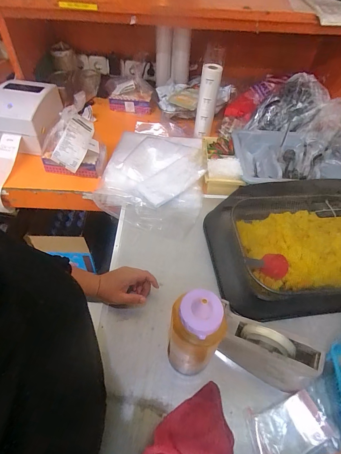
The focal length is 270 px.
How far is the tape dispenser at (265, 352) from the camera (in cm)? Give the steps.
Opposite edges: (222, 303), (325, 355)
True size ≈ 21.2 cm
Apparent size = √((325 - 222)² + (355 - 303)²) = 115 px
Depth = focal length · true size / apparent size = 270 · 21.2 / 115 = 49.8 cm
